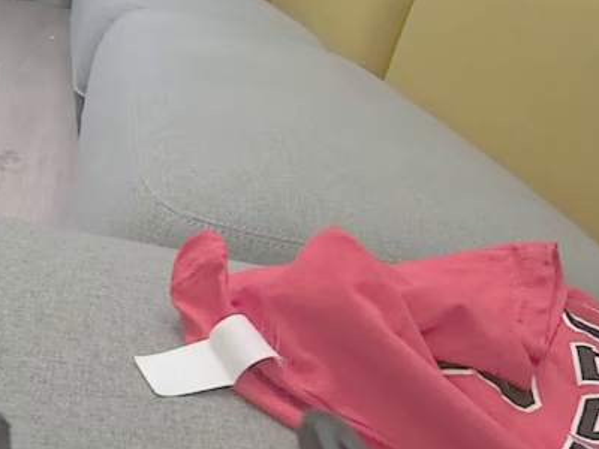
Camera-to-point (x=165, y=437) range in inches?

Around 9.8 in.

distance camera point (x=488, y=376)
Use inches.

Around 13.3 in.

Need to know if point (x=51, y=36) is further from the camera than point (x=491, y=33). (Y/N)

Y.

Which is farther out, point (x=192, y=379) or point (x=57, y=96)?

Point (x=57, y=96).

